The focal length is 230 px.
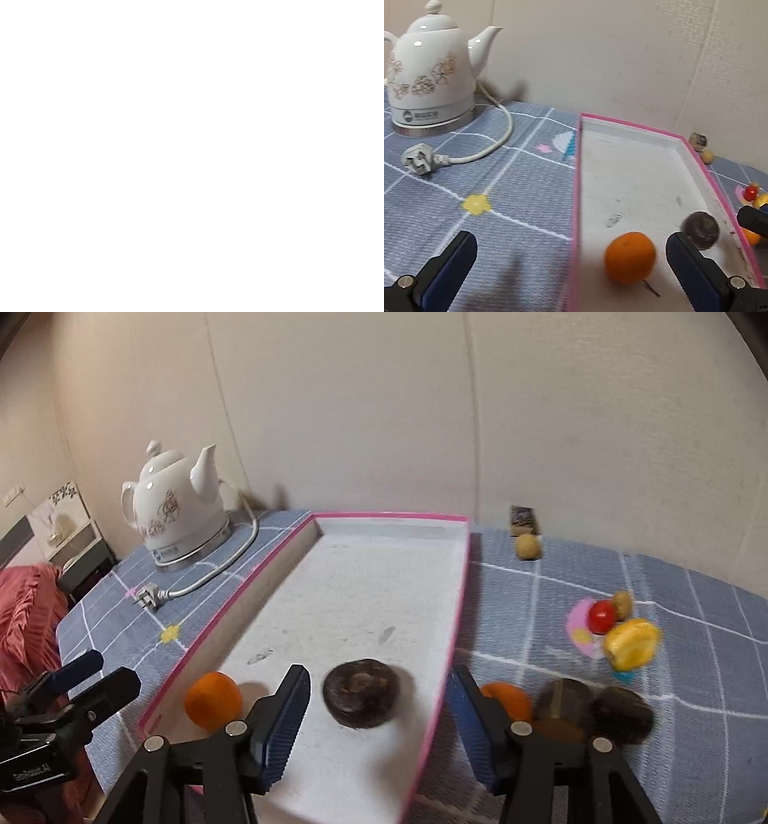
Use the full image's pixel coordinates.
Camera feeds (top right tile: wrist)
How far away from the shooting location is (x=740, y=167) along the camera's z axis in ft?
1.330

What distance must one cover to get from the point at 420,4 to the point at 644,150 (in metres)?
0.572

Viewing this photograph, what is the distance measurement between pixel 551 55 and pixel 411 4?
1.254ft

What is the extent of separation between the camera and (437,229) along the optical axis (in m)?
0.165

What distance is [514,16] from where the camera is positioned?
0.356 metres

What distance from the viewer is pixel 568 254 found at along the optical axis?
180 mm

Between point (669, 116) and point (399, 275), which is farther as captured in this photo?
point (669, 116)

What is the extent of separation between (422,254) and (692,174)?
1.172 ft

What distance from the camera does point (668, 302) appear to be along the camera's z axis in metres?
0.149

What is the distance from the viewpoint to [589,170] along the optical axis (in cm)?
28.3

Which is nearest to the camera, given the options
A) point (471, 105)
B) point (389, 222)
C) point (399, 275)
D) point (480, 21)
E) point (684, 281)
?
point (684, 281)

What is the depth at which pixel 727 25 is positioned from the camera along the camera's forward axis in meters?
0.295

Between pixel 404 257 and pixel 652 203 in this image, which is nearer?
pixel 404 257

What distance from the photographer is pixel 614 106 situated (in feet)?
1.383

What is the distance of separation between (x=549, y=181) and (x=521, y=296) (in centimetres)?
13.5

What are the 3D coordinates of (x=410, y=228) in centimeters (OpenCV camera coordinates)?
(-14.7, 6.3, 15.5)

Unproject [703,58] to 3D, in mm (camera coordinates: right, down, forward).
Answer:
(234, -181, 342)

